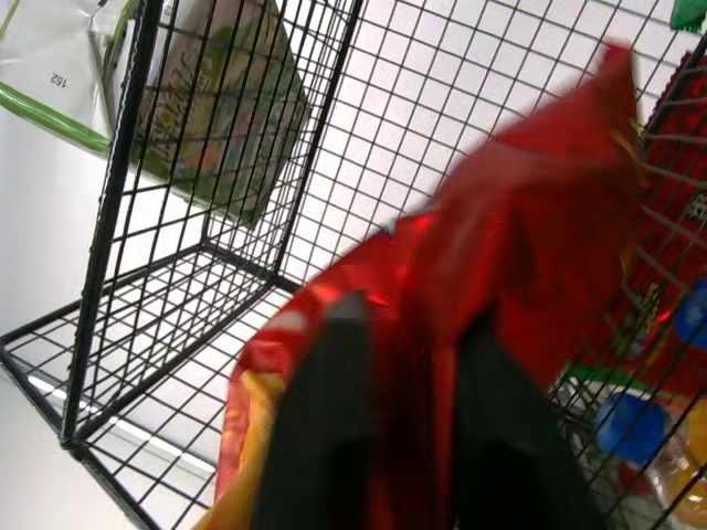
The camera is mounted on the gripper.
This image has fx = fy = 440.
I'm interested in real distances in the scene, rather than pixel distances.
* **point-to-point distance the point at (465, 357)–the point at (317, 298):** 48 millimeters.
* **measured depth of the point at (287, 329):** 104 millimeters.
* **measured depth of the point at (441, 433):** 66 millimeters.
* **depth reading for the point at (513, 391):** 64 millimeters.
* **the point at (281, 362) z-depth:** 96 millimeters.
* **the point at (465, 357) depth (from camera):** 70 millimeters.
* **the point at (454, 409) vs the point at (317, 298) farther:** The point at (317, 298).
